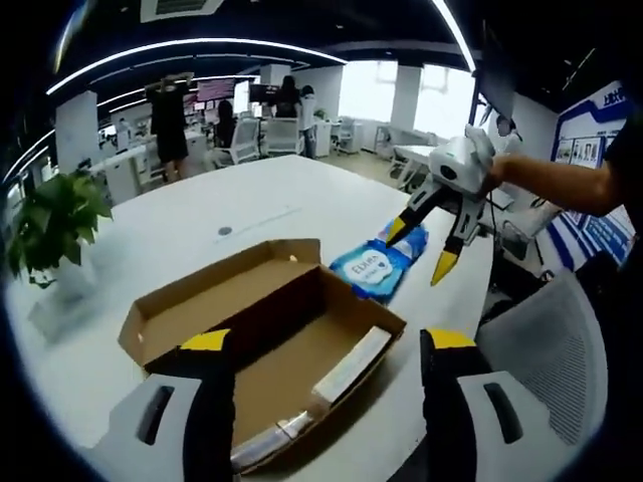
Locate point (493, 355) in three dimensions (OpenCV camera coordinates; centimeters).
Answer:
(28.2, 20.1, 23.9)

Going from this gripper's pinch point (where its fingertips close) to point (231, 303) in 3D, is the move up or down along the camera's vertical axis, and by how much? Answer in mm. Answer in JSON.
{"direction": "down", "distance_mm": 37}

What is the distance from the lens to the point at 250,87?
287.2 cm

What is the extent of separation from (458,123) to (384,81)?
6.915 feet

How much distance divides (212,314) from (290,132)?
3223mm

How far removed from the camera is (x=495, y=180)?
22.5cm

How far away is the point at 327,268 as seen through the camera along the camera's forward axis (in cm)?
30.7

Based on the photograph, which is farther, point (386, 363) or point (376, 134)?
point (376, 134)

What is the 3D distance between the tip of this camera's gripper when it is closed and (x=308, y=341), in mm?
201

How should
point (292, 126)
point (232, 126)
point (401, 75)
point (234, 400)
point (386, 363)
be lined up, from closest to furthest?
point (234, 400) → point (386, 363) → point (232, 126) → point (292, 126) → point (401, 75)

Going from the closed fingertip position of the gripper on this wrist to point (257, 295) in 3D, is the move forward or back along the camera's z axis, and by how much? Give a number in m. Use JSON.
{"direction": "forward", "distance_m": 0.134}

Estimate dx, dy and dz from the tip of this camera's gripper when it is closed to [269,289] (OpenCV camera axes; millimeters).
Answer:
(-76, 17, 144)

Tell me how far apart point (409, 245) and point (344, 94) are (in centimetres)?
596.2

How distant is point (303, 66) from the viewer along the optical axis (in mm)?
5100

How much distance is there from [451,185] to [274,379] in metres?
0.350

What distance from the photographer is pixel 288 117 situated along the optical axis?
9.079 feet

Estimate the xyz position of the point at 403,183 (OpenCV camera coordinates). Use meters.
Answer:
(0.854, -0.639, 2.290)

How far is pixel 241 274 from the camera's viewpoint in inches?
14.66

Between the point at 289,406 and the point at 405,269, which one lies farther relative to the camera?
the point at 405,269

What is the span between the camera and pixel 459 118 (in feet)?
11.341

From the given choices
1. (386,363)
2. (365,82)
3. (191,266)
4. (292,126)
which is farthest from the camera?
(365,82)

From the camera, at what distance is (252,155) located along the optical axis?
2.566 metres

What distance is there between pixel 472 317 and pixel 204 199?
0.860 metres

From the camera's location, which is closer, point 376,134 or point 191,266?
point 191,266

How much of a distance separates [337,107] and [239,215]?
5.855m

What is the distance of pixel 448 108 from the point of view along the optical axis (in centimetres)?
351.8

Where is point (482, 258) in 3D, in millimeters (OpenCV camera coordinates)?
(457, 59, 511)
